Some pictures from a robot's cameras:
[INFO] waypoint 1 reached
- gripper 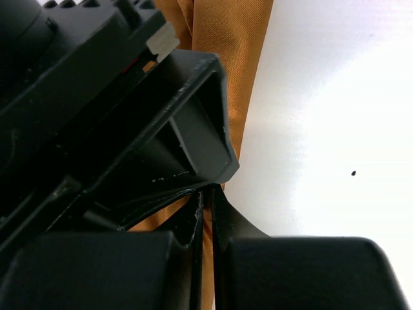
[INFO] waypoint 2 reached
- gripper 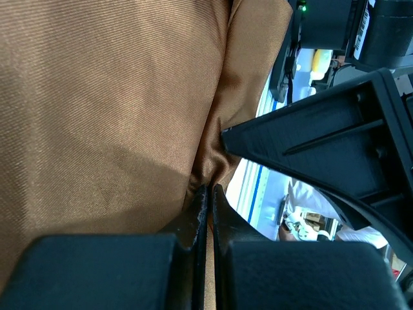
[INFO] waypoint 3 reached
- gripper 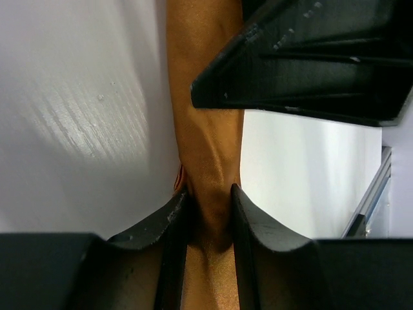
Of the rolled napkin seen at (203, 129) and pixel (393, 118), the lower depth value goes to pixel (393, 118).
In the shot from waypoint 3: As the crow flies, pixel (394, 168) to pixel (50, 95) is 25.7in.
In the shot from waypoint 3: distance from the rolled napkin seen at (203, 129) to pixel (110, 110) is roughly 1.7in
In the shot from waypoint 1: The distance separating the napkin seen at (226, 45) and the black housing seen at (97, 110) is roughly 4.0in.
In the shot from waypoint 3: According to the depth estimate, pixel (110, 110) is 4.5in from the camera.
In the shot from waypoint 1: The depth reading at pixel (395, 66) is 5.2in.
